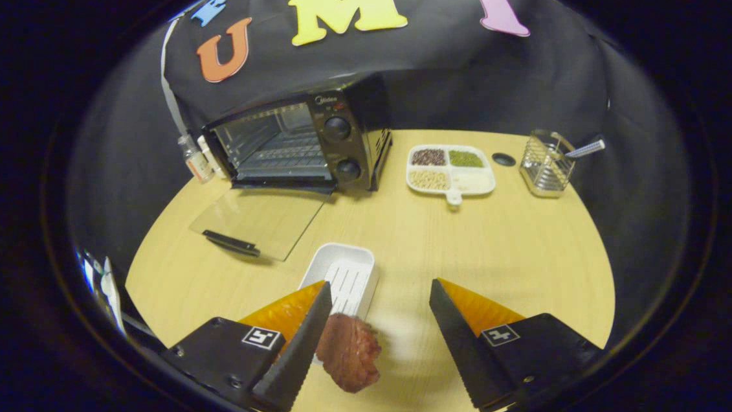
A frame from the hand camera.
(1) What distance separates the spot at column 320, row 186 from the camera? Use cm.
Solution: ~34.8 cm
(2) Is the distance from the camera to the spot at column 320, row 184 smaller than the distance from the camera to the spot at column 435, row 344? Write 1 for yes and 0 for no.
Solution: 0
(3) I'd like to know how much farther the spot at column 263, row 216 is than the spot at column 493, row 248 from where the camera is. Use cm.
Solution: ~12.6 cm
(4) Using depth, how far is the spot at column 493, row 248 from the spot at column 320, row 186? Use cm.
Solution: ~29.0 cm
